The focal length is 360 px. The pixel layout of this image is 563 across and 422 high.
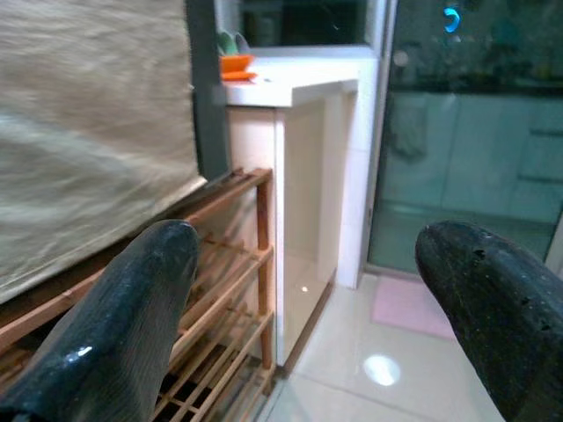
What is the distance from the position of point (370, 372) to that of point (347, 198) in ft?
1.809

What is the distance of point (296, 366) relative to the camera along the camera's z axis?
1019 mm

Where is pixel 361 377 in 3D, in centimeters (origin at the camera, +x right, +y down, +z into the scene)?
(23.1, 47.2, 98.6)

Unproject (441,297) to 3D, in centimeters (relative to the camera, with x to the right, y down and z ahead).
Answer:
(4.1, 2.3, 9.0)

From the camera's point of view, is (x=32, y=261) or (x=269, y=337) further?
(x=269, y=337)

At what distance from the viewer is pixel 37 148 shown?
0.984ft

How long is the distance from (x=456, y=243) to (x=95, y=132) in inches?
14.00

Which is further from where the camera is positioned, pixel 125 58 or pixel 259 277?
pixel 259 277

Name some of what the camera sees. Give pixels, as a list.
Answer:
- white counter [290,83]

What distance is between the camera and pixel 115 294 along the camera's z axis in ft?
0.206

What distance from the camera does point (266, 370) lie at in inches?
36.29

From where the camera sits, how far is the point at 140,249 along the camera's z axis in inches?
3.00

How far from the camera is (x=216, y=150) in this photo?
578 millimetres

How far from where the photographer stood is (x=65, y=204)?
0.328 meters

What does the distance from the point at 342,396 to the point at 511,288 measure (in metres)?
1.000

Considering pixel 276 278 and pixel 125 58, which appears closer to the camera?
pixel 125 58

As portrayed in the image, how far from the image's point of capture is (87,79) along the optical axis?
0.333 meters

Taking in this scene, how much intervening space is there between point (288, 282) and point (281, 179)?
0.916ft
